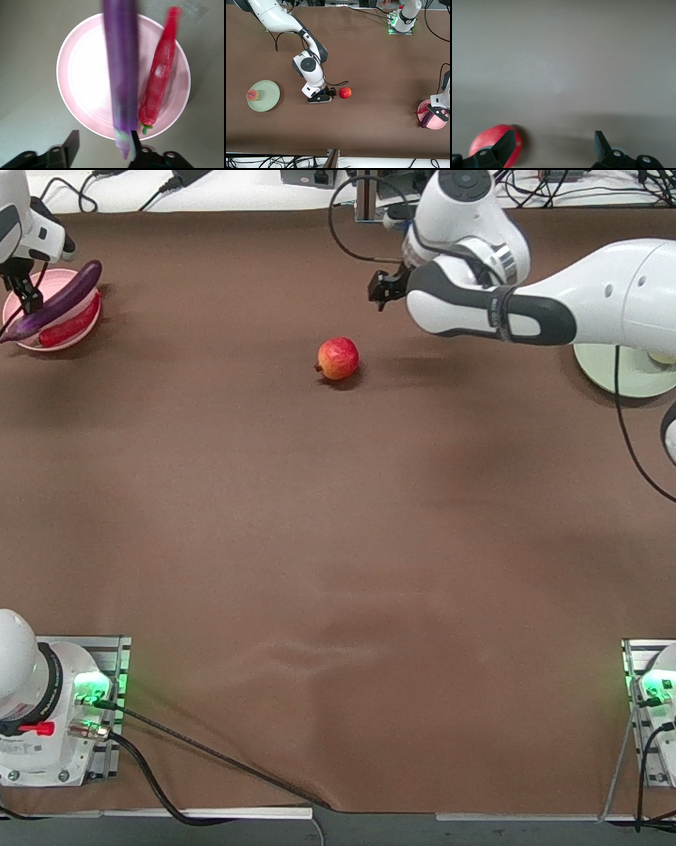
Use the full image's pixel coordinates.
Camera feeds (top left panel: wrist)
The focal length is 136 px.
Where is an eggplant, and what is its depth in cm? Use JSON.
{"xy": [122, 69], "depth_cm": 15.7}
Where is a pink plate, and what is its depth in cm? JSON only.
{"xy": [87, 69], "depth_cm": 22.0}
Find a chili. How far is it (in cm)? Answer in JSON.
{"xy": [159, 78], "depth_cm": 17.4}
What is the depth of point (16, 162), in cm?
9.7
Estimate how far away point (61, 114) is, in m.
0.280
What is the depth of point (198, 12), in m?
0.162
